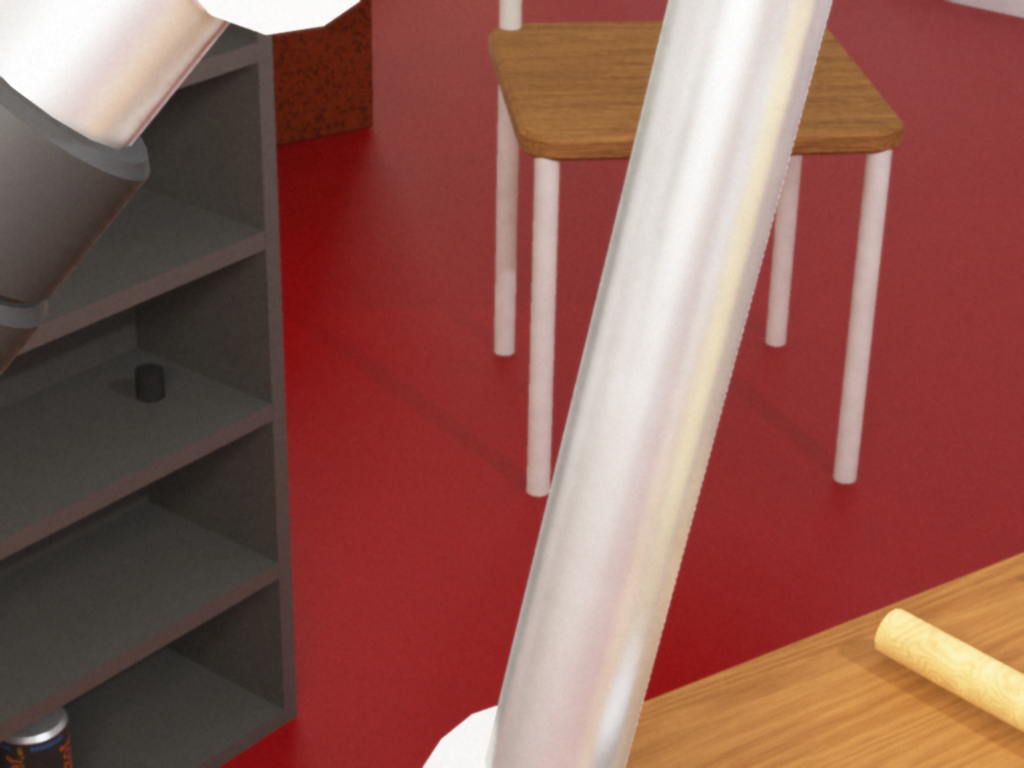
Is it the surface at (x=826, y=479) or the surface at (x=117, y=239) that's farther from the camera? Answer in a sentence.

It would be the surface at (x=826, y=479).

Give me the range from the camera to the surface at (x=76, y=50). Give it in centimetres. Tell me briefly.

Roughly 47.7cm from the viewpoint.

Camera distance of the surface at (x=516, y=757) in centimetres? Tell me briefly.

About 73.9cm from the camera.

Is the surface at (x=608, y=481) out past 50cm from the camera?

Yes

What is the distance between the camera and the surface at (x=889, y=101) in centimetres? Answer in a sentence.

I'd say 376.4cm.

